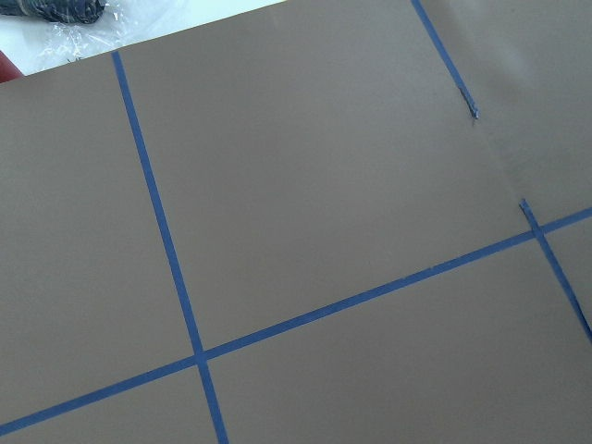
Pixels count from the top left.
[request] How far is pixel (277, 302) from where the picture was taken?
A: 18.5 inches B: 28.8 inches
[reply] A: 18.5 inches
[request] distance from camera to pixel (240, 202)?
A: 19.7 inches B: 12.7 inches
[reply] A: 19.7 inches
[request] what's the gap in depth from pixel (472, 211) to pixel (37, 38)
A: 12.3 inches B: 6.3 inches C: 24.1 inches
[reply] B: 6.3 inches
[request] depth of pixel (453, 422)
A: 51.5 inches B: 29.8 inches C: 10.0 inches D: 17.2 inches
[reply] D: 17.2 inches
